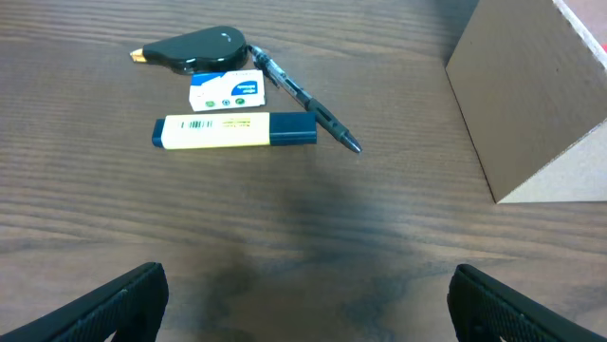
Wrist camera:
What planar nudge makes the fingers point straight at the white eraser? [millimeters] No need to be exact. Digits only. Count left and down as positive. -> [63, -25]
Lateral offset, tool tip to the highlighter at <196, 131>? [millimeters] No need to be exact. Digits only. Count left as positive. -> 76
How far is the black tape dispenser from the end effector fingertips? [millimeters] No need to be exact. Digits only. -> 223
Gripper aimed at the dark pen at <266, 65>, within 30mm? -> No.
Measured only along the gripper's pointing direction, how far away from the fingertips is the dark pen? [millimeters] No need to be exact. Digits only. -> 201
